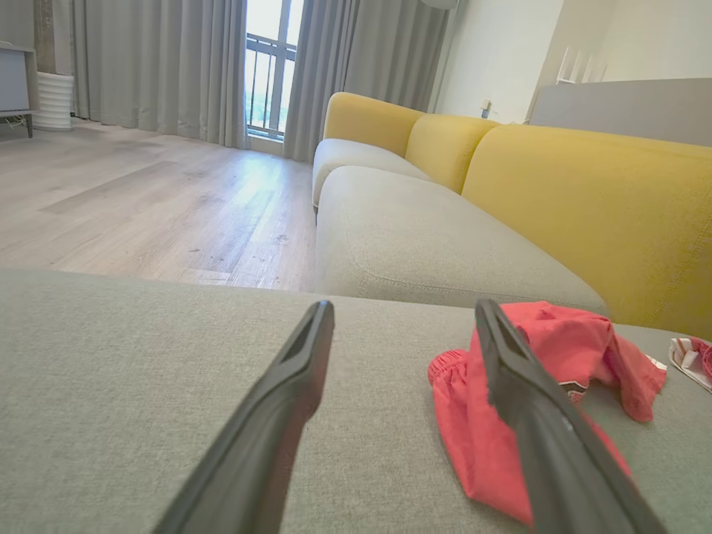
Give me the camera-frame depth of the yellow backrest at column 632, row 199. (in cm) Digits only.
71.7
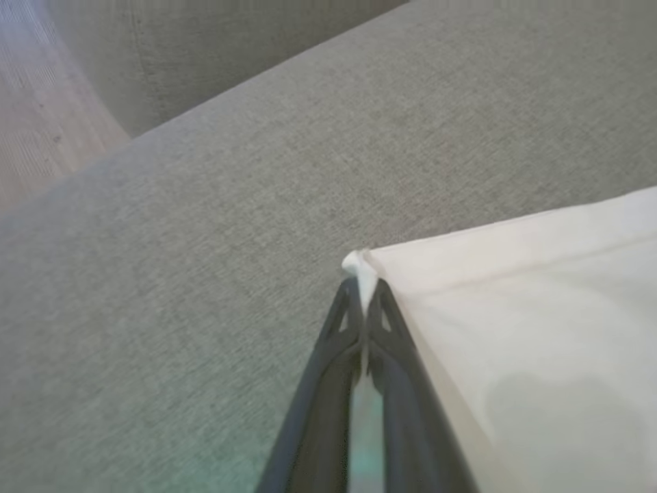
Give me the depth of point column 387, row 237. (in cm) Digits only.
12.2
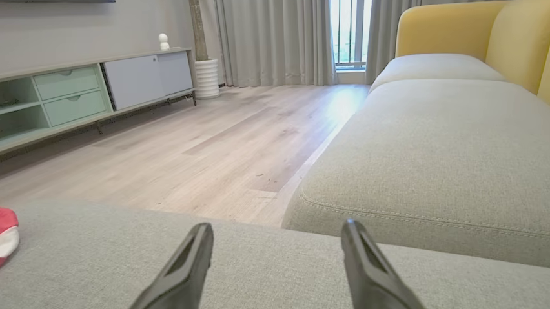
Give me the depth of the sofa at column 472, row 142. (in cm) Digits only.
57.8
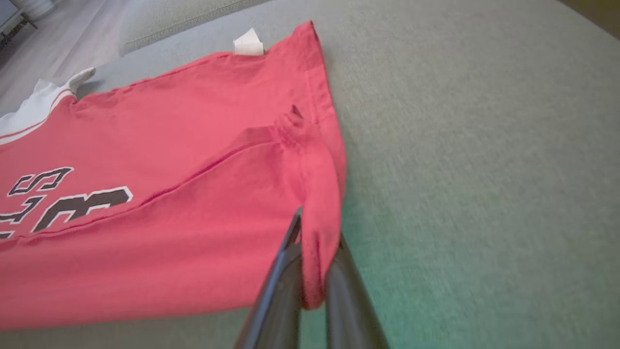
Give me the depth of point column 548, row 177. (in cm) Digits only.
13.4
